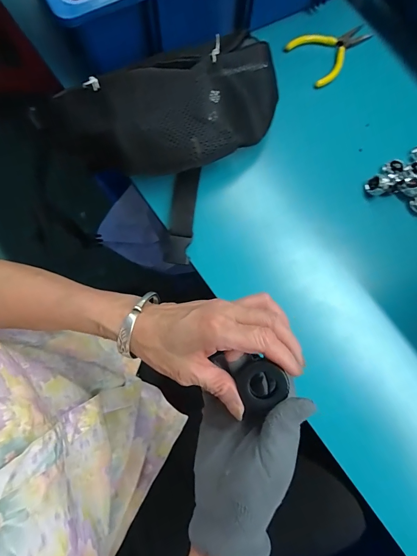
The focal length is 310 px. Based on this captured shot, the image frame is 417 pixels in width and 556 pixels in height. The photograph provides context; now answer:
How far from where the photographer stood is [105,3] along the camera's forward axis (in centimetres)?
29.9

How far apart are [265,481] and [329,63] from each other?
49.8 cm

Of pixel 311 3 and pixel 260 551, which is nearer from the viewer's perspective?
pixel 260 551

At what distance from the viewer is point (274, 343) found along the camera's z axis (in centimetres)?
22.1

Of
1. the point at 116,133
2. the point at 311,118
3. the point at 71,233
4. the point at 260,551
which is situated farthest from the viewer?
the point at 71,233

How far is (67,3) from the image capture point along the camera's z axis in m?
0.290

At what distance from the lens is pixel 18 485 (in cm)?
20.6

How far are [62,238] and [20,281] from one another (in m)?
0.369

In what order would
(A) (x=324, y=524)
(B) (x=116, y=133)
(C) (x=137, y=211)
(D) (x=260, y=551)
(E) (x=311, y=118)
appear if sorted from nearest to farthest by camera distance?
(D) (x=260, y=551)
(B) (x=116, y=133)
(A) (x=324, y=524)
(E) (x=311, y=118)
(C) (x=137, y=211)

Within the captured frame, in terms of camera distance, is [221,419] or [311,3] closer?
[221,419]

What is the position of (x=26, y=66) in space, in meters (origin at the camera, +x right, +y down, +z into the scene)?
(-0.709, -0.822, 1.191)

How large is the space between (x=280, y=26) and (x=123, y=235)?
0.568 m

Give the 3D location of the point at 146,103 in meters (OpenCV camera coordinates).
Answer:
(-0.063, -0.177, 0.311)

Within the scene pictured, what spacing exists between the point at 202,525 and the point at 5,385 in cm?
18.4

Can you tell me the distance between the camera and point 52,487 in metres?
0.233

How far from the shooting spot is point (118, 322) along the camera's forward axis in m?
0.248

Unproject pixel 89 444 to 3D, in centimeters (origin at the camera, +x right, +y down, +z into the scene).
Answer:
(-11.9, 16.5, 30.5)

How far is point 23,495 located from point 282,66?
1.766ft

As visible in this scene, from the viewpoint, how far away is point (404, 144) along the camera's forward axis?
40.1 cm

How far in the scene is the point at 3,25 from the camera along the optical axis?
3.341 ft

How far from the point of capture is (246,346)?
0.221 m

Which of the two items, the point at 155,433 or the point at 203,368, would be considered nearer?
the point at 203,368

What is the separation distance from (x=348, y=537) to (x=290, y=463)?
19.1 cm
